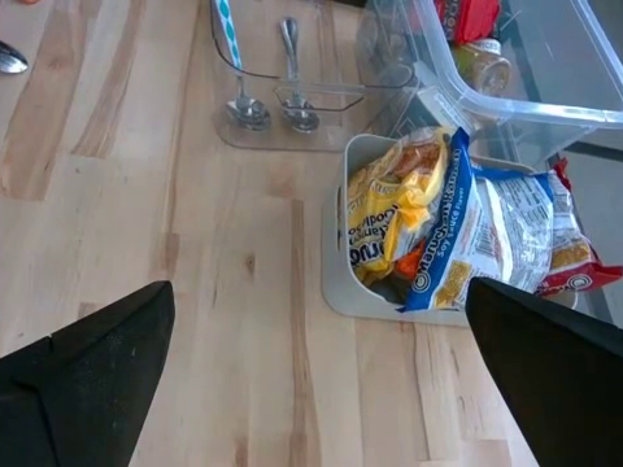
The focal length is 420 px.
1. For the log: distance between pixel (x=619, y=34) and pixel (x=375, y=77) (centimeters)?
296.4 centimeters
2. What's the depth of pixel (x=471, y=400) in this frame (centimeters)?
36.9 centimeters
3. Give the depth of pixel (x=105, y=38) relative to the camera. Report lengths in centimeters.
41.4 centimeters
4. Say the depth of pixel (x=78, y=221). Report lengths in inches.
13.0 inches
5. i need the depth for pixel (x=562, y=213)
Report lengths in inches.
13.4 inches
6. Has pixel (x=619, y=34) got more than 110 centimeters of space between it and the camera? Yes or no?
Yes
